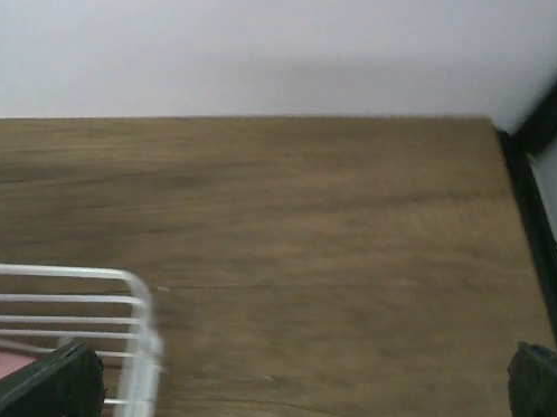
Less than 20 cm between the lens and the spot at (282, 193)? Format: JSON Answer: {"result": false}
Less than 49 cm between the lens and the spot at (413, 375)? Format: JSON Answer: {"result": true}
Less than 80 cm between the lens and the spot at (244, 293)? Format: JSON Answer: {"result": true}
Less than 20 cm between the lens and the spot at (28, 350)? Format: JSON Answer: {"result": false}
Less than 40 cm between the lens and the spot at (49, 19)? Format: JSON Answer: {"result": true}
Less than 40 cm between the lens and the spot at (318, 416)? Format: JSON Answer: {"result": true}
